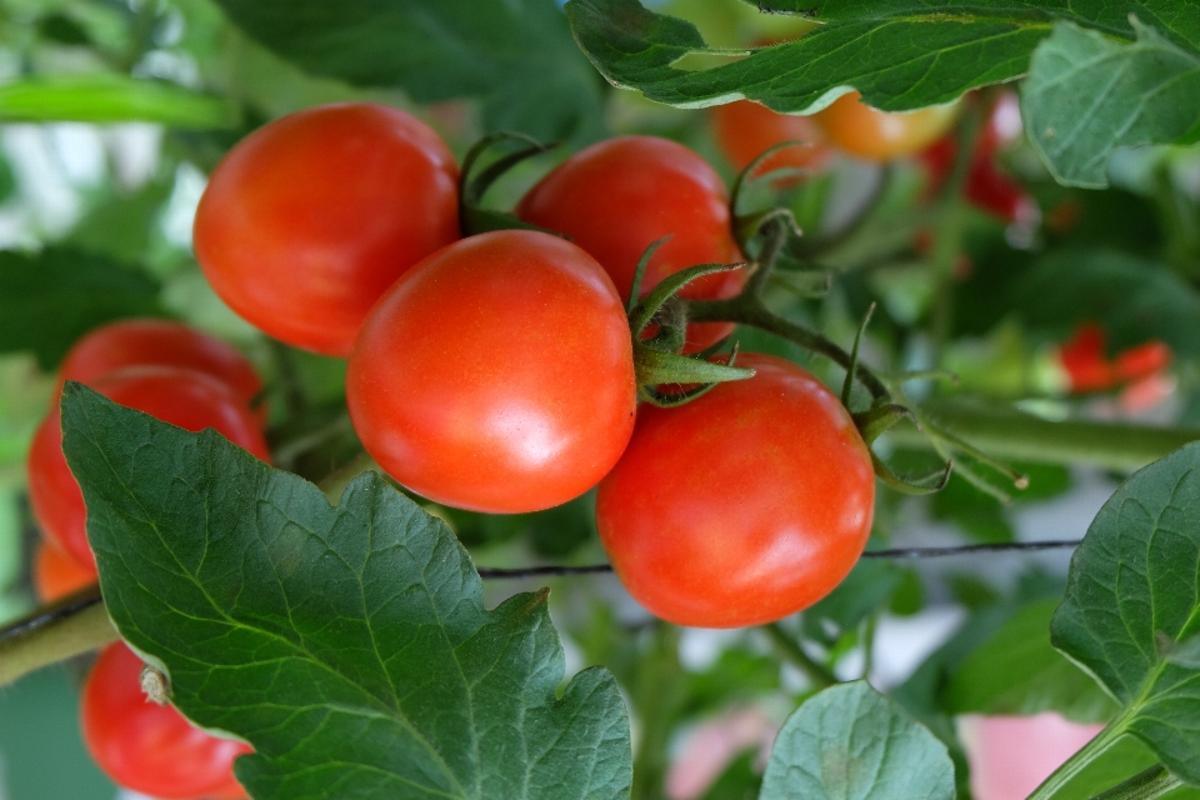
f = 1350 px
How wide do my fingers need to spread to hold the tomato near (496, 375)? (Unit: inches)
Approximately 1.5in.
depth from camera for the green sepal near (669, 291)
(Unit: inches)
Approximately 7.0in.
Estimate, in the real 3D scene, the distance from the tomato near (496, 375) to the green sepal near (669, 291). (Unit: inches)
Approximately 1.0in.
